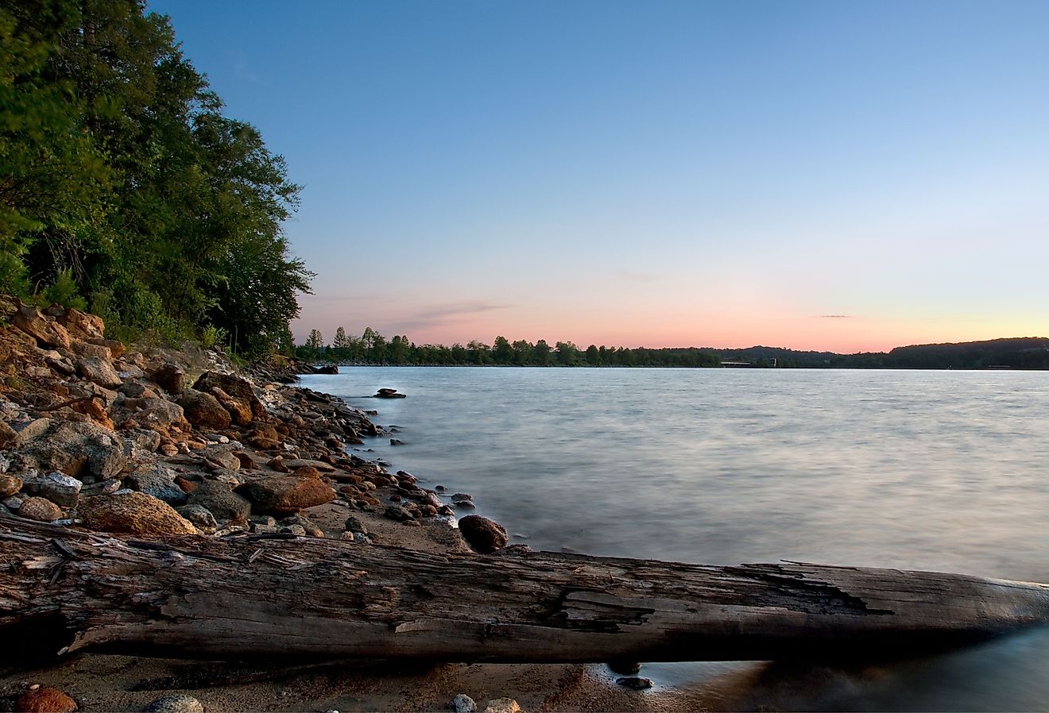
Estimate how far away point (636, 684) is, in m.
3.166
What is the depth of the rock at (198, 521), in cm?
447.3
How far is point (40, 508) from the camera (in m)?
3.631
